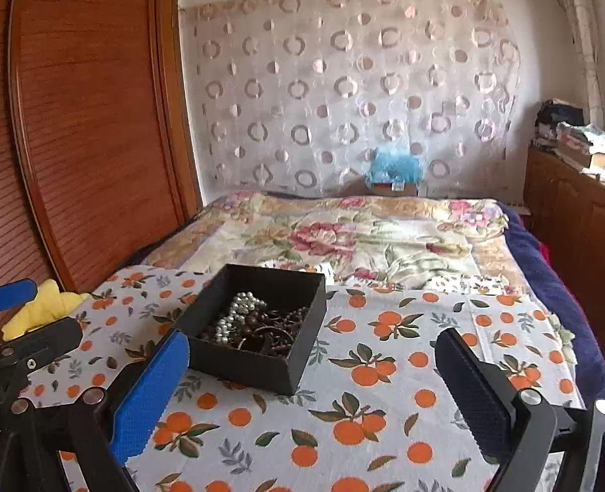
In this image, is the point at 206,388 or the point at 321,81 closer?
the point at 206,388

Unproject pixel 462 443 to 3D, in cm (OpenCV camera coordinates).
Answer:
(13.1, 16.4, 18.7)

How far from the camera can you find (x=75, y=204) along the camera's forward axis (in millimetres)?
795

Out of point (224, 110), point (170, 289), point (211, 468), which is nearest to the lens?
point (211, 468)

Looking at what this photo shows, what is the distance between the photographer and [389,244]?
1.056 m

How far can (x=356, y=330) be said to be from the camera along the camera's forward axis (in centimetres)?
32.8

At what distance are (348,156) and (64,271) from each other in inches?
70.69

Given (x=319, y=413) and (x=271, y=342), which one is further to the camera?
(x=271, y=342)

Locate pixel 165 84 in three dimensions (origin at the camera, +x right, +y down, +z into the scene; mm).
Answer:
(-624, -727, 1131)

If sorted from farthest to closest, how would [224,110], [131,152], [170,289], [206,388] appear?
[224,110] > [131,152] > [170,289] > [206,388]

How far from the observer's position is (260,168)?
7.215ft

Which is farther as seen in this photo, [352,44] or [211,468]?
[352,44]

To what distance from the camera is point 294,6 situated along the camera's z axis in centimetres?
156.8

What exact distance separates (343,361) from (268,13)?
2.182m

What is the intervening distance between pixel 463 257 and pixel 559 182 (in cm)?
105.9

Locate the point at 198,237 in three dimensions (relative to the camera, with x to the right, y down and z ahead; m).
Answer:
(-0.409, -0.032, 1.147)

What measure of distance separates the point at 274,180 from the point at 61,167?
161.8 centimetres

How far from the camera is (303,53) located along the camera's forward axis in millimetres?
1724

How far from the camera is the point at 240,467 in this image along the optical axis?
19.5 centimetres

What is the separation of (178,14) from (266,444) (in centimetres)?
262.5

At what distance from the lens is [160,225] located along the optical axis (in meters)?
1.251

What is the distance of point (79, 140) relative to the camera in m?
0.775

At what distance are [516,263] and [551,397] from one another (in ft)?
2.714
